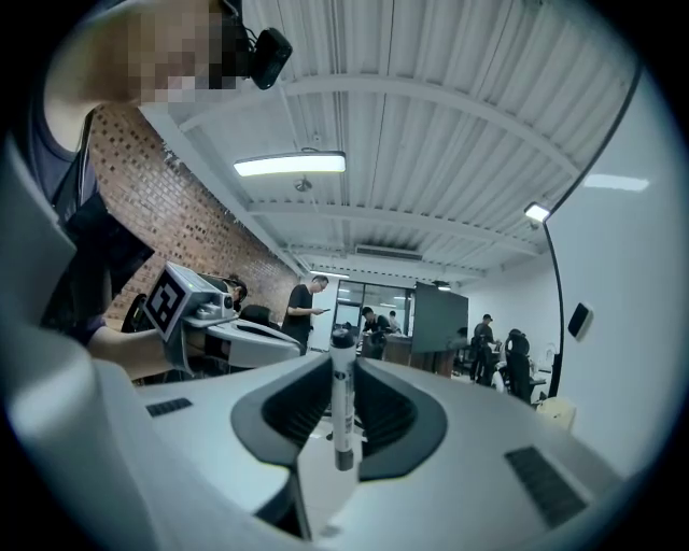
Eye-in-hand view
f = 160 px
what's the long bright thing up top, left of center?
It's a lit ceiling light fixture.
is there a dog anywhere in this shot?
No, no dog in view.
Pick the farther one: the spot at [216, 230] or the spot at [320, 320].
spot at [320, 320]
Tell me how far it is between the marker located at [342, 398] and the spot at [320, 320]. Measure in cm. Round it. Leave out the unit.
512
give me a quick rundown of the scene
It's a fisheye view of an indoor workspace with a white corrugated ceiling, a brick wall on the left and white walls on the right. A gripper in the foreground has a marker-like pen upright between its dark fingers. Someone is close by on the left with a similar device, and several people in dark clothes are in the background.
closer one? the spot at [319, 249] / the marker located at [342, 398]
marker located at [342, 398]
